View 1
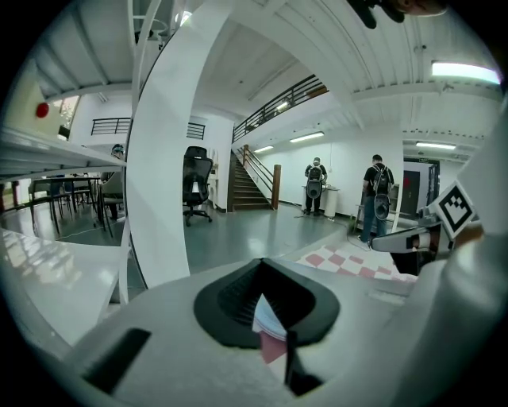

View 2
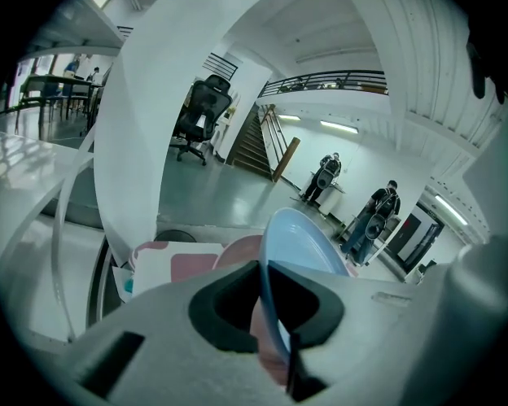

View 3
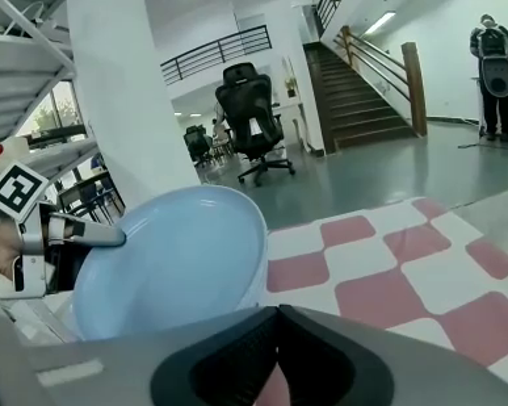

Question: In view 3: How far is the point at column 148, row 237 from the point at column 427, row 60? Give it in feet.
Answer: roughly 16 ft

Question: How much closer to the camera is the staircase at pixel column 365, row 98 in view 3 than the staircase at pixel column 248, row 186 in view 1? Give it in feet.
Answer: 3 ft

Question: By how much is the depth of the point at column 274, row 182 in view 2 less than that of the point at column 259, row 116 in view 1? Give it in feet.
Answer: 5 ft

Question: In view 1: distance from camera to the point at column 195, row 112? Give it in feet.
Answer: roughly 17 ft

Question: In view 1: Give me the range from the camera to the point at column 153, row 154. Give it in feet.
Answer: roughly 1 ft

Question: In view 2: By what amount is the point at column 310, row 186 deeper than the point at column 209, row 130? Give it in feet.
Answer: roughly 5 ft

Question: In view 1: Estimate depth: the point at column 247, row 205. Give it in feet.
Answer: roughly 10 ft

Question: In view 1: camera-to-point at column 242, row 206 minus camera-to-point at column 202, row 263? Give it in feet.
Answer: roughly 7 ft

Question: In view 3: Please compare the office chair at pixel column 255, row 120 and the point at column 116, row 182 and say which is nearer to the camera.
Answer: the point at column 116, row 182

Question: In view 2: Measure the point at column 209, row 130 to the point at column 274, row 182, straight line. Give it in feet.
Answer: roughly 7 ft

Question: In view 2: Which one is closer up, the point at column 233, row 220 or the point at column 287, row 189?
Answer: the point at column 233, row 220

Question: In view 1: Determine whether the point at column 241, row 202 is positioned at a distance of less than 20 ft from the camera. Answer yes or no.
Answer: yes

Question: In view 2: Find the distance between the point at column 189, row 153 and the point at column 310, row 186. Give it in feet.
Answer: roughly 9 ft

